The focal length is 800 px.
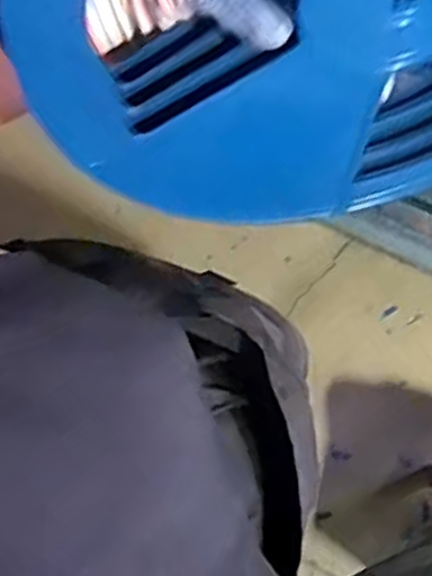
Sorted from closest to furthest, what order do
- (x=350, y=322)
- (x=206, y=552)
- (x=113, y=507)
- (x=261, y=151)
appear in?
(x=113, y=507) < (x=206, y=552) < (x=261, y=151) < (x=350, y=322)

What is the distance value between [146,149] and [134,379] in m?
0.111

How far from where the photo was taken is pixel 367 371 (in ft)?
4.541

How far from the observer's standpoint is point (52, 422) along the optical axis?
0.941 feet

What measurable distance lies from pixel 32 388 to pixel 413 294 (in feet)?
3.800

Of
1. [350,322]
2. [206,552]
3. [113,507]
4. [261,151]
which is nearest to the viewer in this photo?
[113,507]

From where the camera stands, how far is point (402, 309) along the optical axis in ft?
4.509

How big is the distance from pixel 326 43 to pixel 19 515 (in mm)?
226

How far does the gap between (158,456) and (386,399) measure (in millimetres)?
1092

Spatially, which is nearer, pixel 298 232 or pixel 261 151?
pixel 261 151

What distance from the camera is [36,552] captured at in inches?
10.74

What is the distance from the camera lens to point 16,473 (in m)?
0.271

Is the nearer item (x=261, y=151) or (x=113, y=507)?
(x=113, y=507)

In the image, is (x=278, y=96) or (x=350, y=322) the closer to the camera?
(x=278, y=96)

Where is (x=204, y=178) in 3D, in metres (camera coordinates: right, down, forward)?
(-0.005, -0.056, 0.405)

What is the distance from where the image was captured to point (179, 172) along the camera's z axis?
1.304 ft

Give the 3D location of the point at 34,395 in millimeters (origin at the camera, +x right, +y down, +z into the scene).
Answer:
(-61, 36, 284)

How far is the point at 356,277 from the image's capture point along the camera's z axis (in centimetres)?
139.6

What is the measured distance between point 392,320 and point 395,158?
95.7 cm

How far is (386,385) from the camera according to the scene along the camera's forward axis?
54.02 inches

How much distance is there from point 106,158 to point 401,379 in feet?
3.559

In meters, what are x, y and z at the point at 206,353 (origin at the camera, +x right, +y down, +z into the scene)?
(-0.005, 0.043, 0.542)

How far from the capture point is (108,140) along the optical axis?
36.3 centimetres
